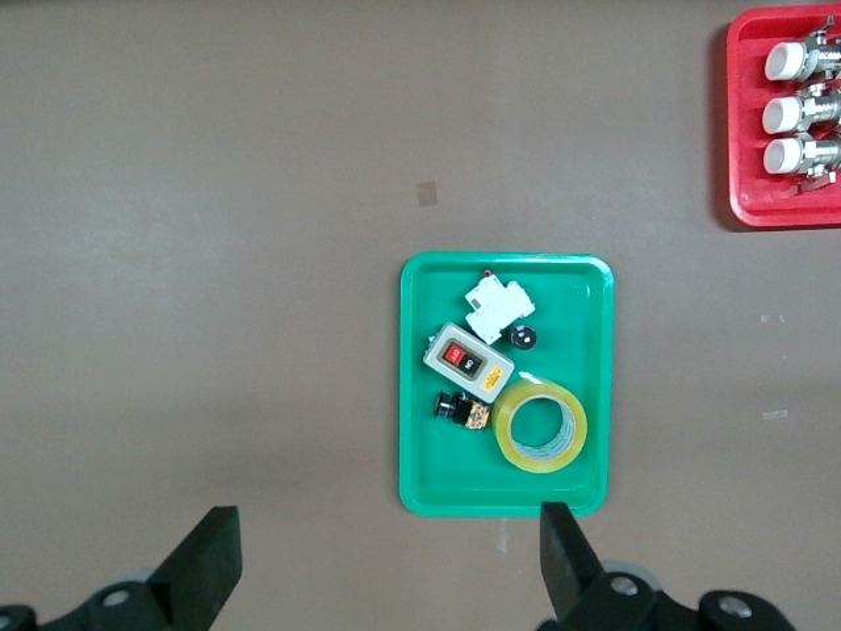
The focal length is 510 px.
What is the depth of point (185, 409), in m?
0.66
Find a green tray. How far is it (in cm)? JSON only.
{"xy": [456, 473], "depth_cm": 66.3}
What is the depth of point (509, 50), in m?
0.64
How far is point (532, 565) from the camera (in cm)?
67.3
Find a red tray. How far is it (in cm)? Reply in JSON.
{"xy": [766, 200], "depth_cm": 64.6}
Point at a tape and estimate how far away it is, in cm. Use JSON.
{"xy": [544, 459], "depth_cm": 62.2}
